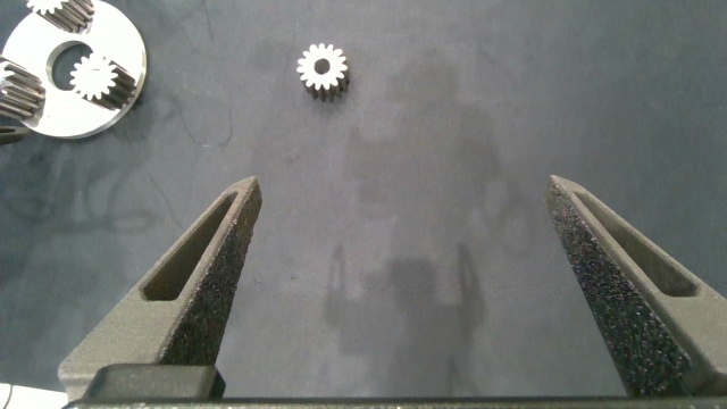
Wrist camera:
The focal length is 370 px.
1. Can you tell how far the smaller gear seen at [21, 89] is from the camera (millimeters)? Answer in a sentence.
That's 326 mm.
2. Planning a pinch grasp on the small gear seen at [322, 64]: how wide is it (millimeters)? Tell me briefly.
Close to 42 mm.
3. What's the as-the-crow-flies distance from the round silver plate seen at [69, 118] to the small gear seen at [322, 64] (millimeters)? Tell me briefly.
~243 mm
